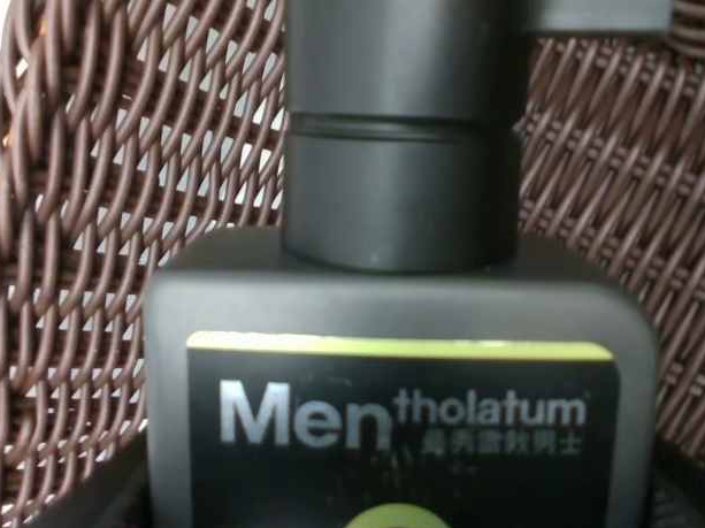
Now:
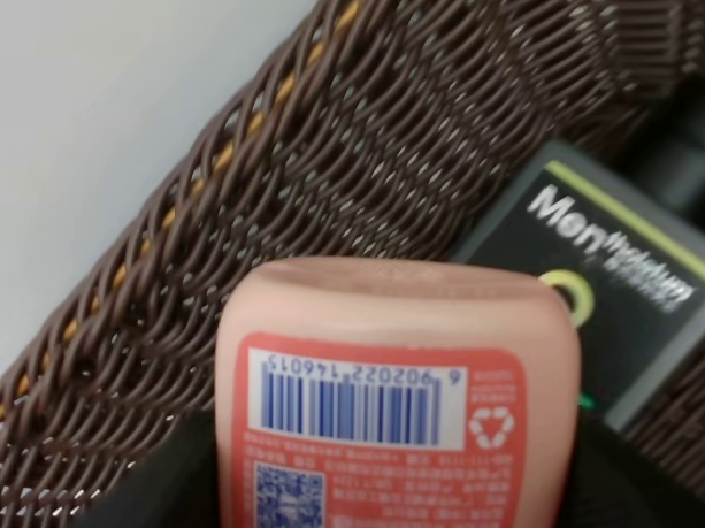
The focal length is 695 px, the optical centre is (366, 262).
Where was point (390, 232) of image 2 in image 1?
hidden
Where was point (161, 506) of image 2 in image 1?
on the gripper
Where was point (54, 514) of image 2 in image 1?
out of view
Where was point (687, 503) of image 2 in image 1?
on the gripper
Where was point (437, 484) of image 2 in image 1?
out of view
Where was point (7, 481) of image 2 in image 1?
out of view
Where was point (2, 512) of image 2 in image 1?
out of view
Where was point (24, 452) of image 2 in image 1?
out of view
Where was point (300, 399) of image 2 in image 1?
out of view
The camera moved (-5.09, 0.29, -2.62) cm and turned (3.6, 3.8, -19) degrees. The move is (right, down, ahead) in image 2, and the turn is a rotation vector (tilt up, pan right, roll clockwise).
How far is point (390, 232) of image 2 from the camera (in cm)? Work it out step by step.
Match in image 1: hidden, so can't triangulate
Estimated depth ≈ 21.5 cm
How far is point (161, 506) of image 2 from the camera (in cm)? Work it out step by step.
Match in image 1: it moves with the camera, so can't triangulate
Estimated depth ≈ 8.9 cm
